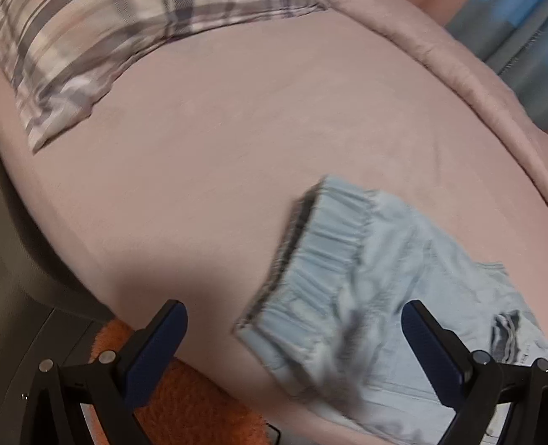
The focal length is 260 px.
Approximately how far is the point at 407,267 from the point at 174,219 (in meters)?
0.152

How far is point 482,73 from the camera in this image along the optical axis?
620 mm

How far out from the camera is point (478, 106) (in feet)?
1.527

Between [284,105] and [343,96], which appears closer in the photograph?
[284,105]

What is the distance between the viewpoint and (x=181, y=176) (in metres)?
0.177

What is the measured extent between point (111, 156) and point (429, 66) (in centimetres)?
72.0

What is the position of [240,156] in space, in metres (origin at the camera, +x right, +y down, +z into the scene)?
(-0.027, -0.052, 0.198)

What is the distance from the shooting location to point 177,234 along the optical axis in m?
0.157

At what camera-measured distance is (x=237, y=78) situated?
24.8cm

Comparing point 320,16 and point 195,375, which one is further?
point 320,16

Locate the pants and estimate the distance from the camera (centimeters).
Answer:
[380, 311], 12.4 centimeters

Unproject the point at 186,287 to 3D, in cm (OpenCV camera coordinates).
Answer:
(-5.3, 3.8, 14.4)

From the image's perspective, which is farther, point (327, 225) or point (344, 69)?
point (344, 69)

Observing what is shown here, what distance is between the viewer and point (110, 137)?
17.5 centimetres

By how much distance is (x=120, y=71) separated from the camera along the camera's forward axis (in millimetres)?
205

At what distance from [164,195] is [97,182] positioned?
57 millimetres

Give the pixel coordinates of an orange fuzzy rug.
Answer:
[196, 416]

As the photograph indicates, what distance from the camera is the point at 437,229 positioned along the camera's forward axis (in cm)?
18.4

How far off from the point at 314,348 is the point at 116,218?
145mm
